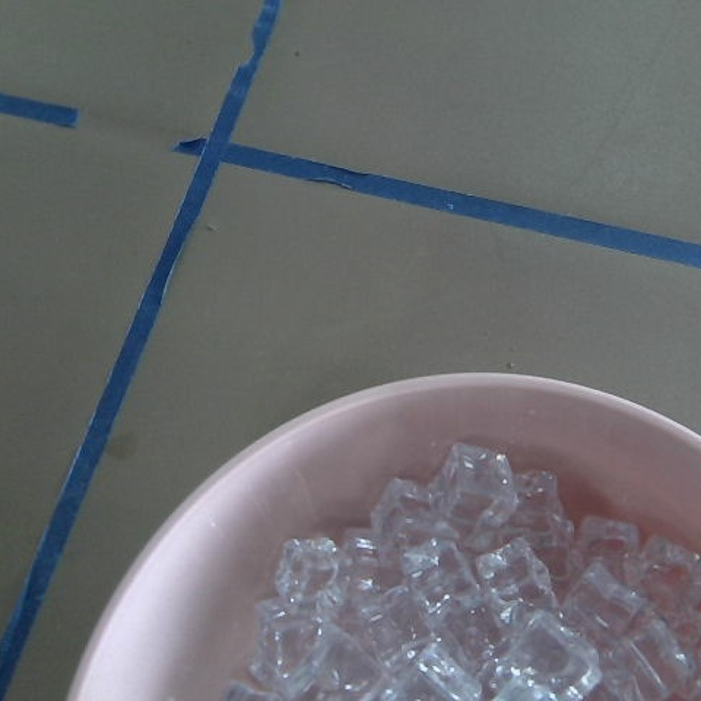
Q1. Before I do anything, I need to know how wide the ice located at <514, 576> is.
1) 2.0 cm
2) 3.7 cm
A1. 1)

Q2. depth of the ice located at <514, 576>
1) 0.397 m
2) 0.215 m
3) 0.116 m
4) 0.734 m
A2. 2)

